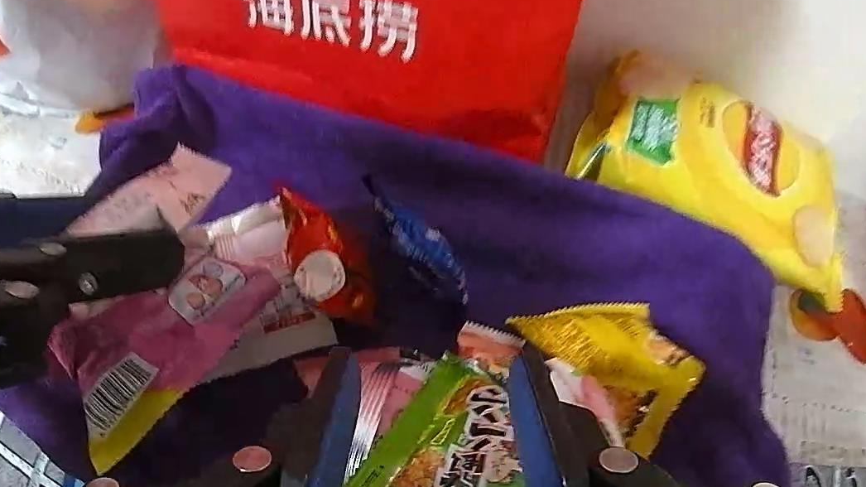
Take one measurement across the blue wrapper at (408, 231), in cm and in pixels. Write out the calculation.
Physical span ≈ 7.7 cm
Opposite edges: (365, 177), (465, 302)
Apparent span = √((465 - 365)² + (302 - 177)²) = 160 px
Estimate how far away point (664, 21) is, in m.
0.27
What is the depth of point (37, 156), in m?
0.28
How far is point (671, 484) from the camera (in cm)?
6.9
